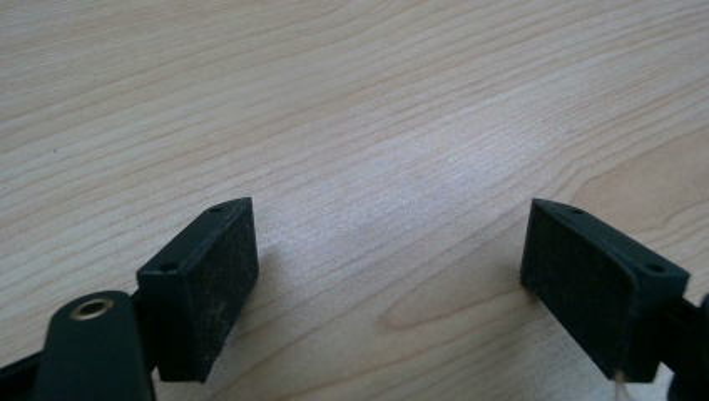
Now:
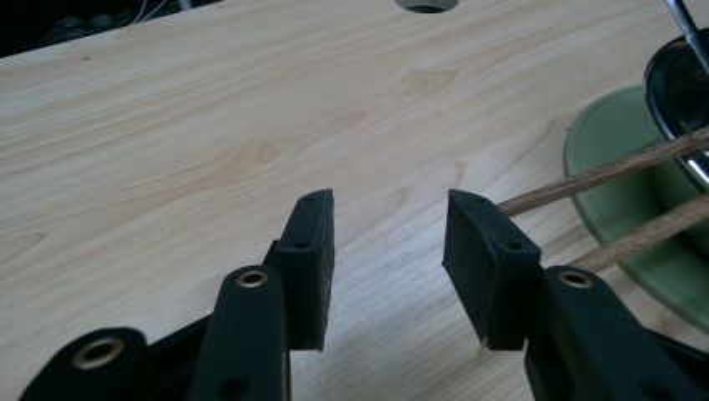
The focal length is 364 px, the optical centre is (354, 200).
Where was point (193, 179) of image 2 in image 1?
out of view
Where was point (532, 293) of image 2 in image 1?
on the gripper
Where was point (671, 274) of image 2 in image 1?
out of view
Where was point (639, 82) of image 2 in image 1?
out of view
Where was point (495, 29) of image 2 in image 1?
out of view
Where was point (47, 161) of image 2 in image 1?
out of view
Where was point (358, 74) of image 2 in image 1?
out of view
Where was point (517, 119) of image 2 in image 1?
out of view
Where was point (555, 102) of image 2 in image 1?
out of view
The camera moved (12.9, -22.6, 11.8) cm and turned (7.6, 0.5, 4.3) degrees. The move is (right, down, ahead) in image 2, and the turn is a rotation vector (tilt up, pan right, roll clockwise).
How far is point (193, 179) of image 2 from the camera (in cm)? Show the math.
In image 1: out of view, so can't triangulate
Depth by eye ≈ 17.8 cm
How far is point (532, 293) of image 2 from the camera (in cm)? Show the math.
In image 1: it moves with the camera, so can't triangulate
Depth by eye ≈ 7.5 cm
